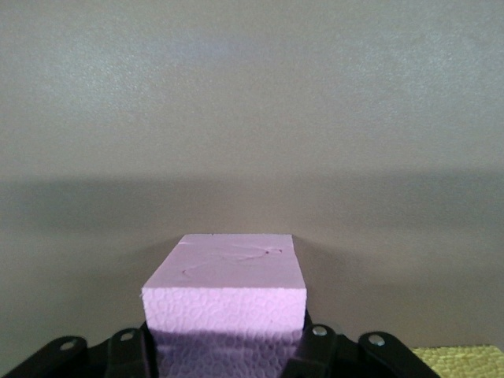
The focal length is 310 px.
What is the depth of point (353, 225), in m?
0.17
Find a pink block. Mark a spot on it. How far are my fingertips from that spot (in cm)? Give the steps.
Where the fingertips would meet: pixel (233, 301), depth ≈ 16.4 cm
Pink block: pixel (226, 294), depth ≈ 11.2 cm
Forward = object depth − fingertip depth = 11.2 − 16.4 = -5.2 cm
Right of the fingertips ≈ 0.1 cm
Down from the fingertips ≈ -2.1 cm
Distance = √(forward² + right² + down²) = √((-5.2)² + 0.1² + (-2.1)²) = 5.6 cm
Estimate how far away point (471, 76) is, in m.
0.15
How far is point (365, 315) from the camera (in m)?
0.17
